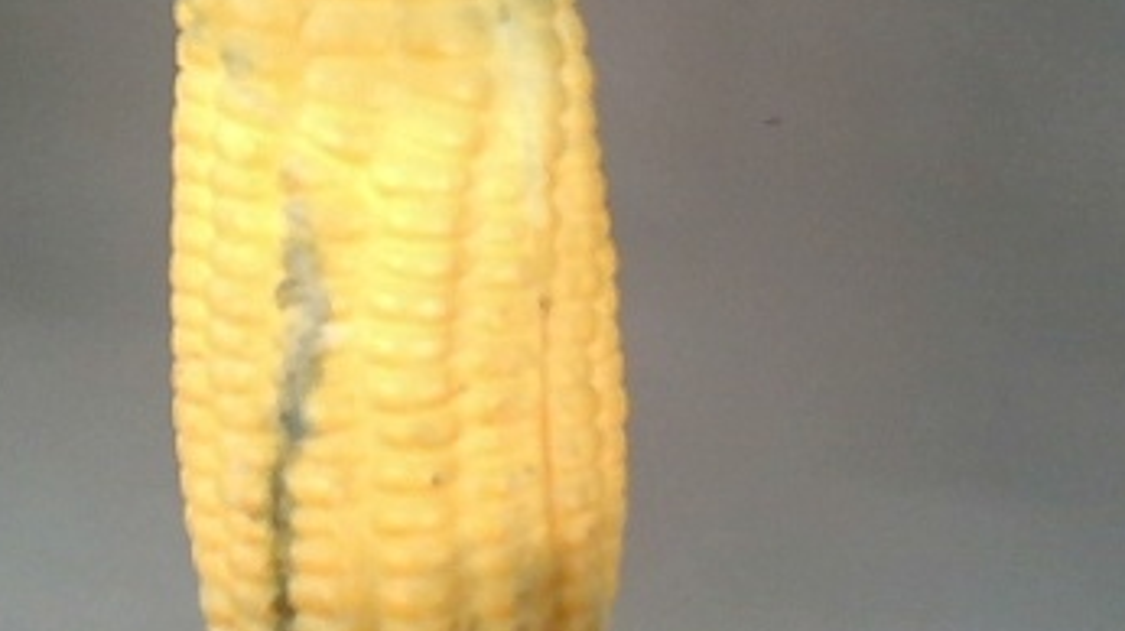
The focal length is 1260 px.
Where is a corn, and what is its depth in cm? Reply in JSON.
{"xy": [398, 382], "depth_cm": 11.0}
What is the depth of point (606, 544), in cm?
13.1
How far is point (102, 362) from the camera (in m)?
0.411
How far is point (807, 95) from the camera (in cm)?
35.4
